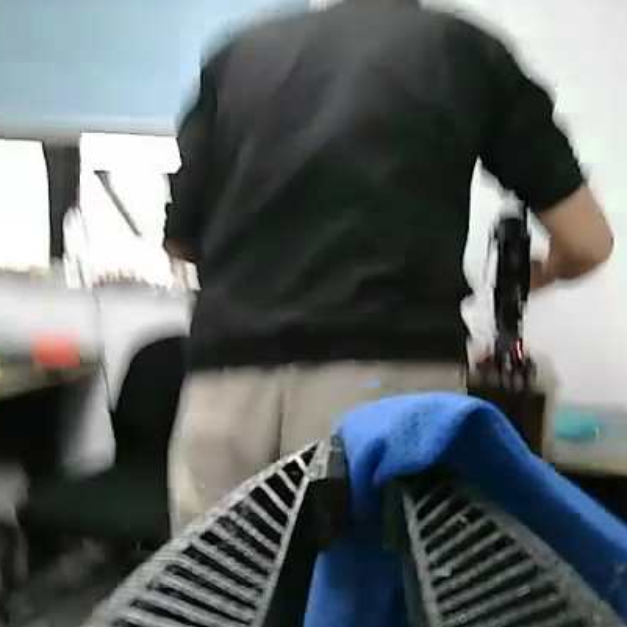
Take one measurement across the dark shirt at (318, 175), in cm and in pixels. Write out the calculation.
Actual size ≈ 51.2 cm
Endpoints: (172, 180), (578, 167)
Size in the image = sqrt((578 - 172)^2 + (180 - 167)^2) = 406 px
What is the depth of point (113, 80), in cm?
205.7
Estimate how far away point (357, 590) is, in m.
0.133
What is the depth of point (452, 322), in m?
0.786
